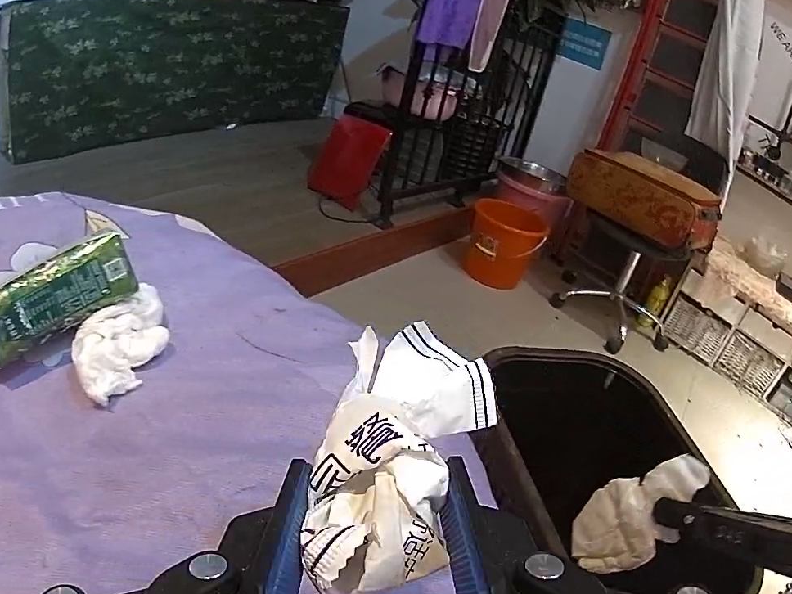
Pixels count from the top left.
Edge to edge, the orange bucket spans 23 centimetres.
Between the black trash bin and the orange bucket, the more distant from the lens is the orange bucket.
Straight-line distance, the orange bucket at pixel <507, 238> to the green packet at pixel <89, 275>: 158 centimetres.
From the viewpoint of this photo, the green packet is 27 centimetres away.
